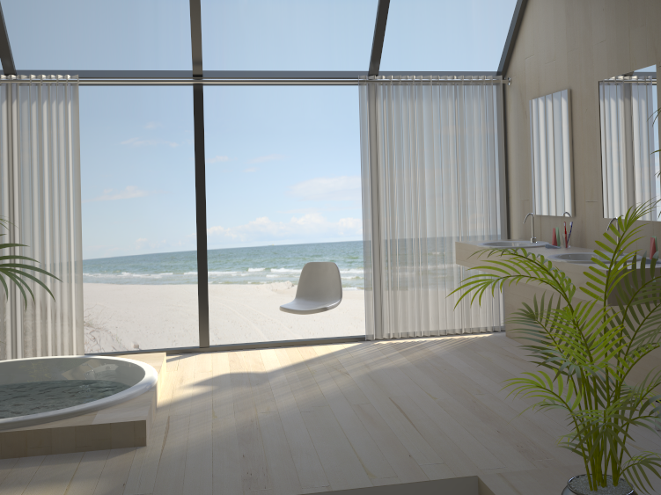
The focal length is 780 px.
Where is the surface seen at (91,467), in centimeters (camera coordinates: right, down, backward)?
(-106, 97, -364)

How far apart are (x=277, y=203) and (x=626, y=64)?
40.2 feet

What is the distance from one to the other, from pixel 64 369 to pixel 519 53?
4024 mm

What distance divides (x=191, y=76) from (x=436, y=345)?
2775 millimetres

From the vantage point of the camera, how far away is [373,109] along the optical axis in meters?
6.05

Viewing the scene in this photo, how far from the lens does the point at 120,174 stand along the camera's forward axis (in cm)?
1567

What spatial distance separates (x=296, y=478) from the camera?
3373 millimetres

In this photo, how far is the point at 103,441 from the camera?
3.87 m

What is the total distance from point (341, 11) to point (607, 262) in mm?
13102

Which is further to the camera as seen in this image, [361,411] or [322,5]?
[322,5]

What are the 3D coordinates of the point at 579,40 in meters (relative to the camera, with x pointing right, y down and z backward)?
(1.64, -1.36, -4.96)

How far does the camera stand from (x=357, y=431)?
3977mm

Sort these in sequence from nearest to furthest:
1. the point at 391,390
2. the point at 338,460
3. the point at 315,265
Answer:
the point at 338,460, the point at 391,390, the point at 315,265

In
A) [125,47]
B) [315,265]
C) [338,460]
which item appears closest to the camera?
[338,460]

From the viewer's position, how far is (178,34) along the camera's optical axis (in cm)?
1581

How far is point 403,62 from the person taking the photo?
16091 millimetres

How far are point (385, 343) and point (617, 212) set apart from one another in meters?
2.22

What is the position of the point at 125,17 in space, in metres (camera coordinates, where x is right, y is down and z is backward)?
(-4.11, -4.62, -15.50)

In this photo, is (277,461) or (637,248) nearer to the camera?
(277,461)

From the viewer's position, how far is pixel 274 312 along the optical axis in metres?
16.5

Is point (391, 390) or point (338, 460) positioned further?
point (391, 390)

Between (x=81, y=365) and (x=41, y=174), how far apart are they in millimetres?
1439

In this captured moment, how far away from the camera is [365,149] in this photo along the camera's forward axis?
6.05 m
